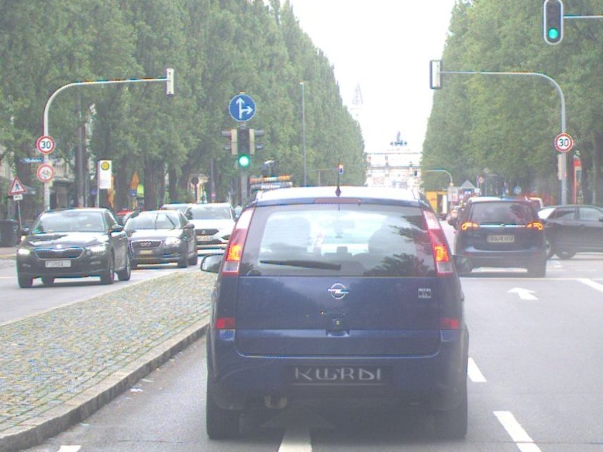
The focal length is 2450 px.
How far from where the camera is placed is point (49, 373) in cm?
1973

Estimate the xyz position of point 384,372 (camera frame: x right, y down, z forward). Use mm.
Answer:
(495, 870, 14645)

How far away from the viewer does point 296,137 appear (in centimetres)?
5466

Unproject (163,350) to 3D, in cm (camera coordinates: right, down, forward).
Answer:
(-128, 114, 2270)

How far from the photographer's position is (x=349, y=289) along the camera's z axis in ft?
48.3

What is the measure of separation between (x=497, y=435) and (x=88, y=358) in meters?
6.34

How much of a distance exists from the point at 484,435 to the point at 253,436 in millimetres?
1415

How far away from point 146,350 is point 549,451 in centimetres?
818

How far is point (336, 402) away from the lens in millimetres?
14653

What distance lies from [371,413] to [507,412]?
9.19 ft

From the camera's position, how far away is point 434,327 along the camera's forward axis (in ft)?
48.4

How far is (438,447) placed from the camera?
15.3 meters

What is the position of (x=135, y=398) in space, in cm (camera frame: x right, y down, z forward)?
(-124, 128, 1832)

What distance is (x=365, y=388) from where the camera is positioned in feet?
48.0

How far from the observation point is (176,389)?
63.8 ft

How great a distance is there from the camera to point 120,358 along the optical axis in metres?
21.5

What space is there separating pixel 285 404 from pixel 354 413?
54cm
